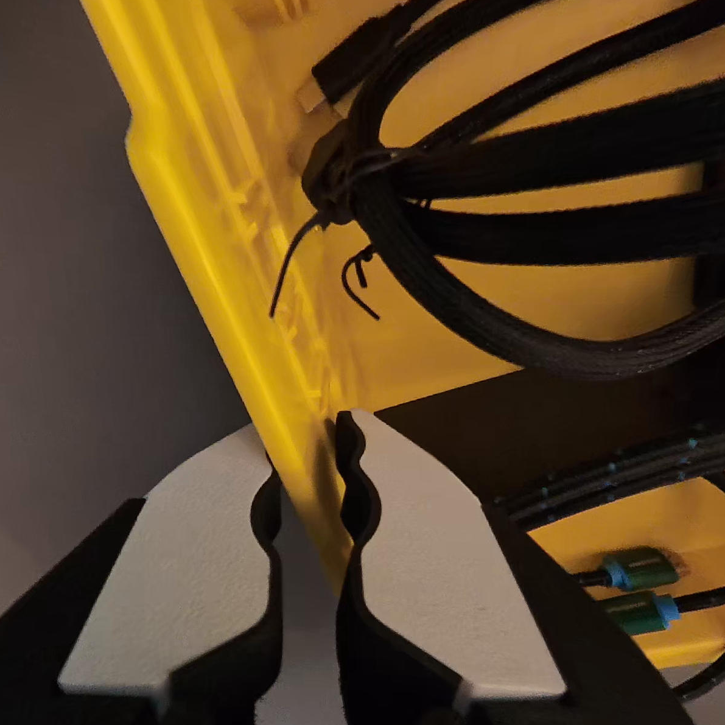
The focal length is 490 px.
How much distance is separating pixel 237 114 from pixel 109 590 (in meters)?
0.105

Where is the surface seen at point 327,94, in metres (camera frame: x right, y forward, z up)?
(-0.012, 0.160, 0.075)

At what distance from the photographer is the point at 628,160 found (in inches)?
2.91

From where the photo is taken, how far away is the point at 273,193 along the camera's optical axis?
5.20 inches

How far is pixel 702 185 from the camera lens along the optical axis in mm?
180

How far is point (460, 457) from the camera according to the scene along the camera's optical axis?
16.1 centimetres

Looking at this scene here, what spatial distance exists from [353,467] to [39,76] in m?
0.156

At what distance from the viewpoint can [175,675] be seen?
55 millimetres

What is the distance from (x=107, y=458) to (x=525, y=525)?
0.185 metres

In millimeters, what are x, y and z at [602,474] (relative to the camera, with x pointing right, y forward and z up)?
(59, 123, -29)

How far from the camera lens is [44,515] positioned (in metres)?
0.228

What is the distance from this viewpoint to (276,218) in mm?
131

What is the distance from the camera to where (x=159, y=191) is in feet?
0.272

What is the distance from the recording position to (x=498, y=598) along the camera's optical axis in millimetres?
72

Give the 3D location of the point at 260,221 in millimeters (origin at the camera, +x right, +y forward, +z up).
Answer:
(-24, 118, 30)
